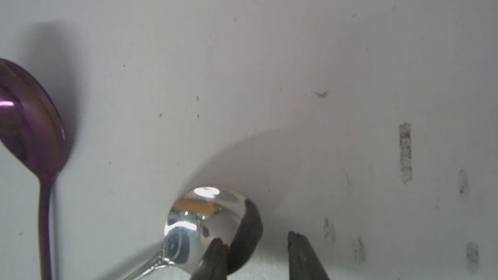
### On a slide of this picture viewed from its reverse side, which way from the glossy purple metal spoon at pixel (14, 103) is the silver spoon at pixel (212, 213), left or right?
left

### If you sort the silver spoon at pixel (212, 213) and the glossy purple metal spoon at pixel (14, 103) by negative x ascending, which is at index 0, the glossy purple metal spoon at pixel (14, 103) or the silver spoon at pixel (212, 213)?
the silver spoon

### Scanning the photo from top to bottom, which of the silver spoon at pixel (212, 213) or the glossy purple metal spoon at pixel (14, 103) would you reach last?
the silver spoon

### Tearing strips off a print of this image starting at its bottom, which of the silver spoon at pixel (212, 213) or the glossy purple metal spoon at pixel (14, 103) is torn away first?
the silver spoon

